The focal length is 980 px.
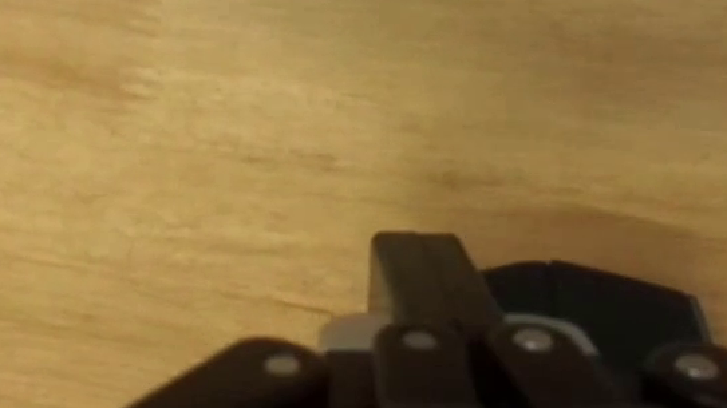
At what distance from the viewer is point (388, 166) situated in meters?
0.195

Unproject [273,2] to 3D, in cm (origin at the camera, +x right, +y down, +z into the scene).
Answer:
(-1.8, -4.0, 19.1)

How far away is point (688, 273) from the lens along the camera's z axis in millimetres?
197

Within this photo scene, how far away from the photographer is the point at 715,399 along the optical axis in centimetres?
12.1

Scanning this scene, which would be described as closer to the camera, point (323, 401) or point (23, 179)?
point (323, 401)

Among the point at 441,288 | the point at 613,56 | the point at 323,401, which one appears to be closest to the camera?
the point at 323,401

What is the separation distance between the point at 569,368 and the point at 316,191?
8.1 cm

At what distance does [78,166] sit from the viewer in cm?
19.6

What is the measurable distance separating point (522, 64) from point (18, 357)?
119mm

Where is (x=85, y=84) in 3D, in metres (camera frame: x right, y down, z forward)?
(-0.056, -0.024, 0.194)

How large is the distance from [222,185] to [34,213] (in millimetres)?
40

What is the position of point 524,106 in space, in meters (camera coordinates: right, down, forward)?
(0.030, -0.019, 0.194)

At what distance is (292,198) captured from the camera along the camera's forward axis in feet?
0.644

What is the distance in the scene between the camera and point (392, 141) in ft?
0.639

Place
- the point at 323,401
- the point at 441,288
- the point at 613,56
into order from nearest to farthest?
the point at 323,401
the point at 441,288
the point at 613,56

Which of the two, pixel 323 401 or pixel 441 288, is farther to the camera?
pixel 441 288

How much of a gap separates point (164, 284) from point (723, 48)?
0.116 meters

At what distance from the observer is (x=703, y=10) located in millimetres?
191

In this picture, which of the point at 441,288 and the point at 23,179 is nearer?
the point at 441,288

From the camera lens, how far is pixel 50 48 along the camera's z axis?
193 mm

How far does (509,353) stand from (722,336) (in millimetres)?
85

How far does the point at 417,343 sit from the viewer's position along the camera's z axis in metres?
0.129

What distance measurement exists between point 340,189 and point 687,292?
6.9cm
